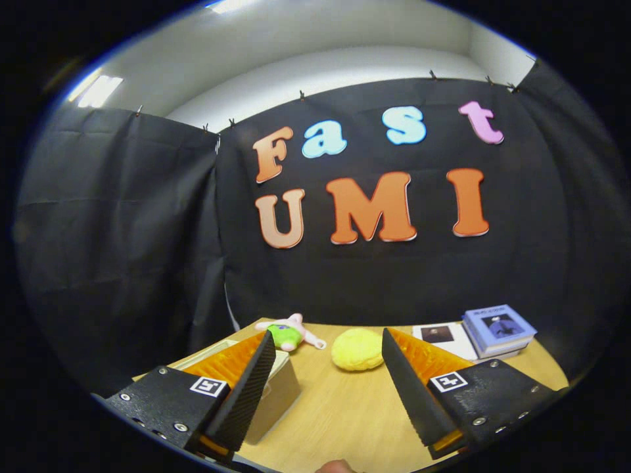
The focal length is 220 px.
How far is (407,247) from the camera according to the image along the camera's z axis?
0.802 m

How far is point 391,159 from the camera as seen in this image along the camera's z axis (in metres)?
0.827

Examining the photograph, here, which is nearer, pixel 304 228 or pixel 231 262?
pixel 304 228

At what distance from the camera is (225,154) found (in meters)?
1.318

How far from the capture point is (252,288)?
1184 mm

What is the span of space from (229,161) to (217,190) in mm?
237

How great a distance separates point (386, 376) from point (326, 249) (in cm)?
66.2

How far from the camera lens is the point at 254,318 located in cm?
116.6

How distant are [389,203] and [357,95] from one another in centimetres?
71.9

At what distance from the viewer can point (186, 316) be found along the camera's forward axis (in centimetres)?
93.2

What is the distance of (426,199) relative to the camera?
2.505 ft

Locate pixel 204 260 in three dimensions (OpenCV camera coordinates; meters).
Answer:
(-0.641, 0.151, 1.124)

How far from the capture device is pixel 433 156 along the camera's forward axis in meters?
0.741

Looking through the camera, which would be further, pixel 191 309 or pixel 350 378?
pixel 191 309

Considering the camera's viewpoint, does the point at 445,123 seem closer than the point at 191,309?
Yes

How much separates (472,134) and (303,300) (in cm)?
120.6

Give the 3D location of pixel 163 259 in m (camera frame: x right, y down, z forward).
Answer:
(-0.766, 0.123, 0.882)

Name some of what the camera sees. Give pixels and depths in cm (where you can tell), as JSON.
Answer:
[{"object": "wooden table", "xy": [340, 407]}, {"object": "flat white booklet", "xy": [444, 338], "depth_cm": 50.2}]
